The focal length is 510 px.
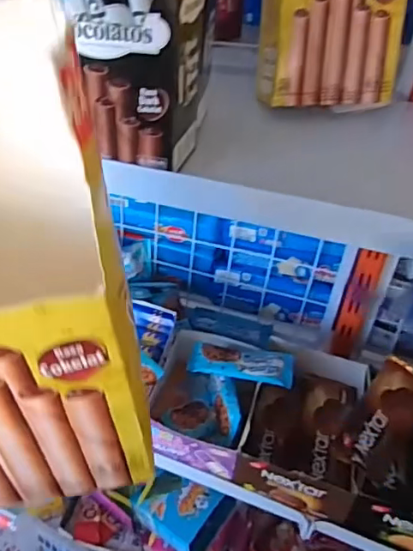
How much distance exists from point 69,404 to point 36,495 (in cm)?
7.2

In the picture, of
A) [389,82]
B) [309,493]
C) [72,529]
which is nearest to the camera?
[389,82]

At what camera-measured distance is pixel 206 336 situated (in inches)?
29.45

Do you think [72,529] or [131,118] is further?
[72,529]

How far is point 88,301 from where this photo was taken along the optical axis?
6.73 inches

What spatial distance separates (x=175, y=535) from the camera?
81.7 cm

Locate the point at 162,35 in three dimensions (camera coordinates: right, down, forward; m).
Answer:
(-0.031, -0.162, 0.334)

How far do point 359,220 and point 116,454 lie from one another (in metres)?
0.245

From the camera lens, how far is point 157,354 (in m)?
0.672

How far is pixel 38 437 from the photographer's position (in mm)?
217

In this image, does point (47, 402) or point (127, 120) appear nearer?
point (47, 402)

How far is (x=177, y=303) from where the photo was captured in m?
0.841

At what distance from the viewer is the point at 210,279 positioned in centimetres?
85.2

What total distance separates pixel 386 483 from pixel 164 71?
49.4 centimetres

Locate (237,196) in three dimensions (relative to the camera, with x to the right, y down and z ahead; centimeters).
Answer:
(2.2, -6.2, 40.3)

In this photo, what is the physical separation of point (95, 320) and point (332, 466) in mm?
532

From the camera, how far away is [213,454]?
61.2 centimetres

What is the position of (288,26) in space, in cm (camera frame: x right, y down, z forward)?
(7.2, -22.8, 47.2)

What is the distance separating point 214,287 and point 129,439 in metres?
0.634

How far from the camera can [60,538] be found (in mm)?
878

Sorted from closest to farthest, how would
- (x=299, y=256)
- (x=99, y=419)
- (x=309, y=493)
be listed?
(x=99, y=419) < (x=309, y=493) < (x=299, y=256)

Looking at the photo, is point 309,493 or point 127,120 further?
point 309,493

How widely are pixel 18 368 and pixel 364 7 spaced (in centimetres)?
45.2
